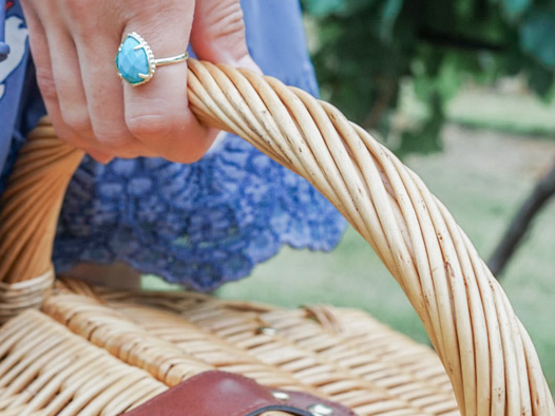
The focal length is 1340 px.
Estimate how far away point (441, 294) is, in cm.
39.1
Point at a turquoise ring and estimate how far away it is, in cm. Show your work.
Location: (140, 60)
Edges: (116, 59), (188, 58)
Size in the image = sqrt((188 - 116)^2 + (59 - 58)^2) = 72 px
Real size ≈ 2.3 cm
Depth = focal length * real size / size in the image = 1340 * 2.3 / 72 = 42.8 cm
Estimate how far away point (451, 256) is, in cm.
39.6
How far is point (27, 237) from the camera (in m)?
0.559
